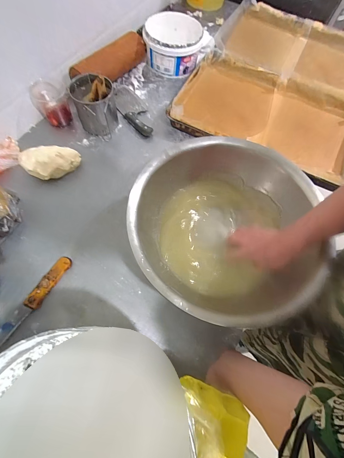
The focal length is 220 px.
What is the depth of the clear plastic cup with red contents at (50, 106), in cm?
67.3
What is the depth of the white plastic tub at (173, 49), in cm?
80.3
